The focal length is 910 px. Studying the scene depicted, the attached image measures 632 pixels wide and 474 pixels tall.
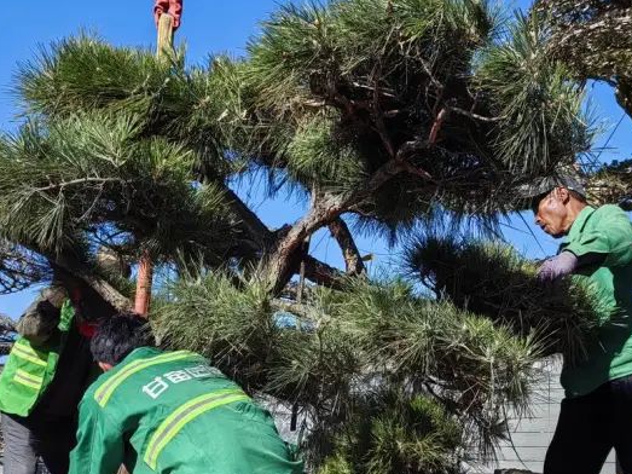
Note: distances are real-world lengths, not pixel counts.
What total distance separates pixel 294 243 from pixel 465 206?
0.66 metres

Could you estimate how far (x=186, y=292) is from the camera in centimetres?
291

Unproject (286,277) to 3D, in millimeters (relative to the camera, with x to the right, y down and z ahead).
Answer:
(-113, 158, 3552)

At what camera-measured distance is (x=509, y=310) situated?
3.05 metres

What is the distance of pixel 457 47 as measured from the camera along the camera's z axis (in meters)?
2.72

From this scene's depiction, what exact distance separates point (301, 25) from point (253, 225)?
115cm

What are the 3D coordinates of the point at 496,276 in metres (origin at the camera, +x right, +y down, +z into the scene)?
(0.62, 0.14, 3.17)

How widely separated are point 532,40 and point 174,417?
4.84ft

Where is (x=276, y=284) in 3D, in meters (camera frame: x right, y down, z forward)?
(-0.15, 0.18, 3.45)

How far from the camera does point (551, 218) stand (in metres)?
3.35

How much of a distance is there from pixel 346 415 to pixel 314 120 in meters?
1.06

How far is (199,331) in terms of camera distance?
2.88 meters

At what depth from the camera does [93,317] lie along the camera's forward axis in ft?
12.3

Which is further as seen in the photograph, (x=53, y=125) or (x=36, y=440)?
(x=36, y=440)

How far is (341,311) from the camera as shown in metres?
2.94

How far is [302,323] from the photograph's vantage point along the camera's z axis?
305cm

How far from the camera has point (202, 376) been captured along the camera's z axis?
249 centimetres

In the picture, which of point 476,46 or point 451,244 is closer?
point 476,46

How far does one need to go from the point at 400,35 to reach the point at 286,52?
0.35m

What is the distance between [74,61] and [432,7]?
1506 mm

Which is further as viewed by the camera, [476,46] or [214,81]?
[214,81]
